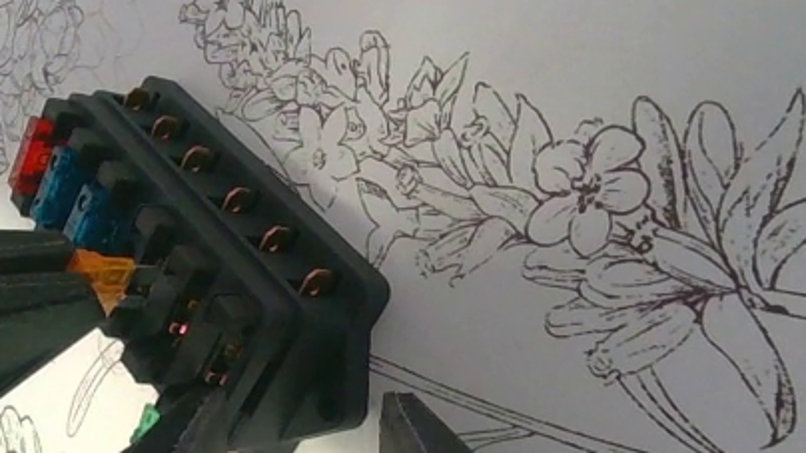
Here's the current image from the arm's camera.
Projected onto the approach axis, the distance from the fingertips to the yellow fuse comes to 0.9 inches.
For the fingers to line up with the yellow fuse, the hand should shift 1.4 inches to the left.
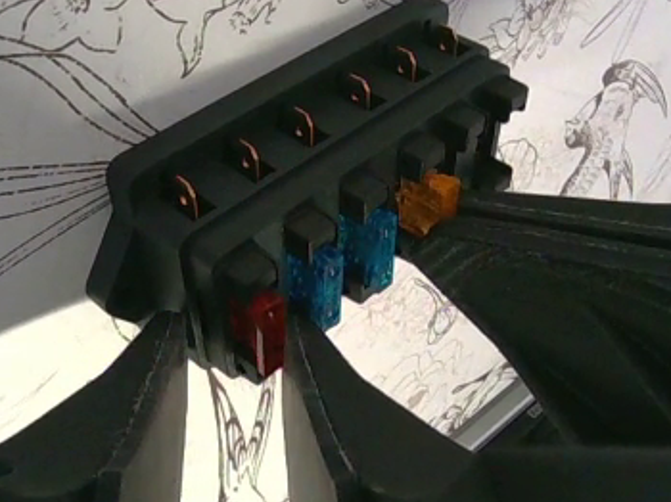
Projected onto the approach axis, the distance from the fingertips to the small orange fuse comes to 0.9 inches.
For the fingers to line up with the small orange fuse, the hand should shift 1.8 inches to the right.
